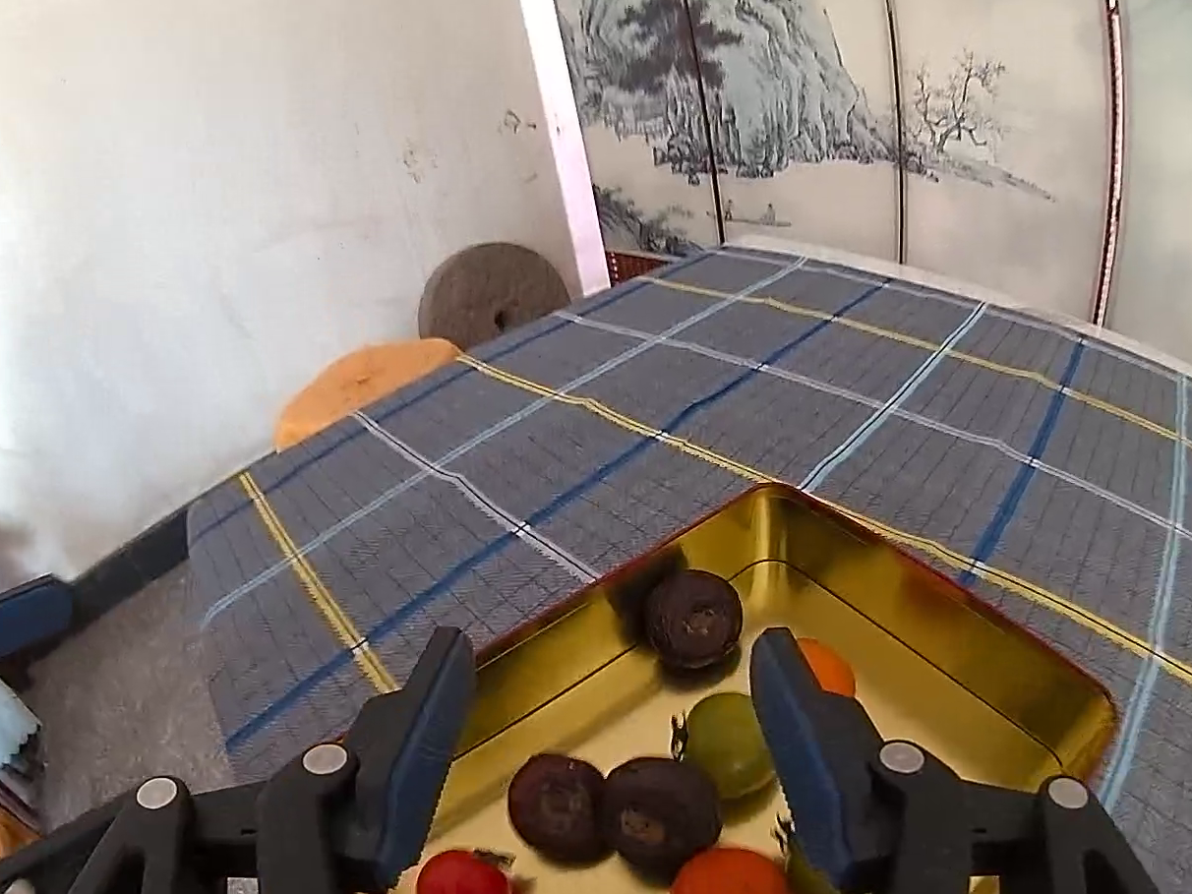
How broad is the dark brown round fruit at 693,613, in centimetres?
3.9 centimetres
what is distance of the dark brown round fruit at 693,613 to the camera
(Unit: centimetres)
23.1 centimetres
